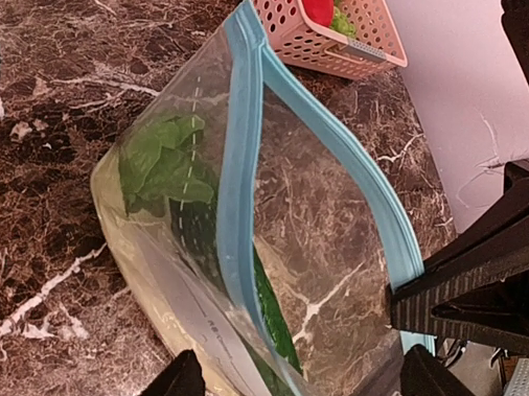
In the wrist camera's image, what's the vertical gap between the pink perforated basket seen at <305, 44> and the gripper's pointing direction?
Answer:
Up by 2.7 inches
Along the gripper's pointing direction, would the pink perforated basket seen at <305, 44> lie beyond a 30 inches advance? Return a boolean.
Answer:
False
